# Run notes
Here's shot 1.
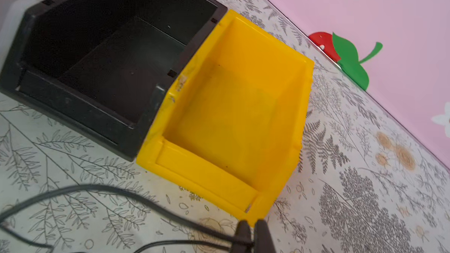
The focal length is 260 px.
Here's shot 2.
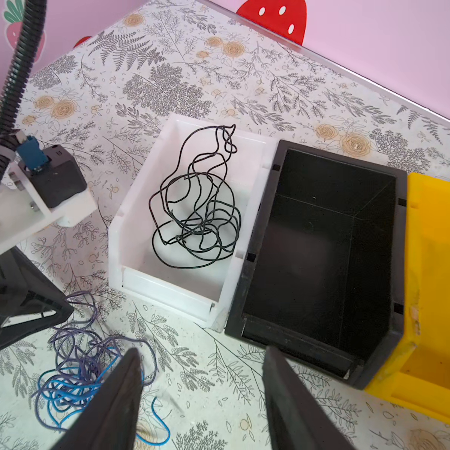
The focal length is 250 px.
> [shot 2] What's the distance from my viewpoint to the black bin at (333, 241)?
Roughly 0.288 m from the viewpoint.
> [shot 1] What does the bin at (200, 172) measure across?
0.122 m
